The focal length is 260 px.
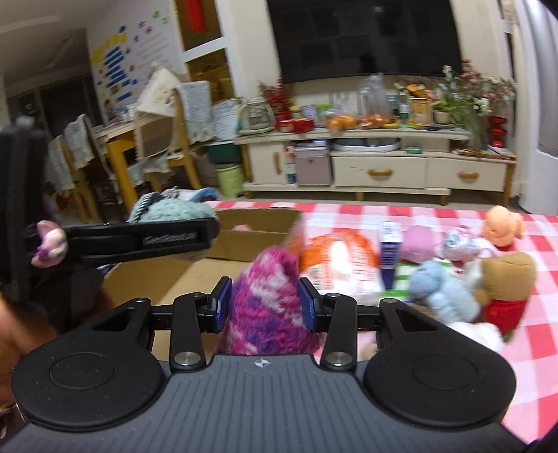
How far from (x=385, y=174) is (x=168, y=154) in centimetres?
141.2

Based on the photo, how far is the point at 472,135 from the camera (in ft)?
3.119

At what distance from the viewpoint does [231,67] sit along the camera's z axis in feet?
5.427

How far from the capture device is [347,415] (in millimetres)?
39

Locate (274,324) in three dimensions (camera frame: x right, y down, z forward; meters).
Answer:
(0.004, 0.044, 0.103)

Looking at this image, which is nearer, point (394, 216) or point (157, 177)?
point (394, 216)

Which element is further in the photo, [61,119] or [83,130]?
[61,119]

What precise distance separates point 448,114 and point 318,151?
0.776 m

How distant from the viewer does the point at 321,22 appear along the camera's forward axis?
1.189 m

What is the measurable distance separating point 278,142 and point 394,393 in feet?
5.016

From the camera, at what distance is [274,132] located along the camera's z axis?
1.520 meters

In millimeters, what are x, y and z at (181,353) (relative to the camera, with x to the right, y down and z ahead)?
(-21, 35, 58)

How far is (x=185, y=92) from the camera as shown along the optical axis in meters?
1.477

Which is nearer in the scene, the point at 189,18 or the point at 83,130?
the point at 83,130

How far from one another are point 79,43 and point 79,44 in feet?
0.072

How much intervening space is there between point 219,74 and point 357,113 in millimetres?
1066

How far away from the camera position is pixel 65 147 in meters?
1.536

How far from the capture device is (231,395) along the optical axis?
0.150 feet

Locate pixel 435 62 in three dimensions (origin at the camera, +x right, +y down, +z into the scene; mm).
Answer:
(938, -861, 996)

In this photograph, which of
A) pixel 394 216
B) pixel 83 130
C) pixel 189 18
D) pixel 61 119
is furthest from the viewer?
pixel 61 119

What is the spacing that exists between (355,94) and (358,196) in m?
0.625

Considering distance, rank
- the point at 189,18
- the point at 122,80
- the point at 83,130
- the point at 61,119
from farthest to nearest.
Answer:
the point at 61,119, the point at 122,80, the point at 189,18, the point at 83,130

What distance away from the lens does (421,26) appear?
0.925 meters
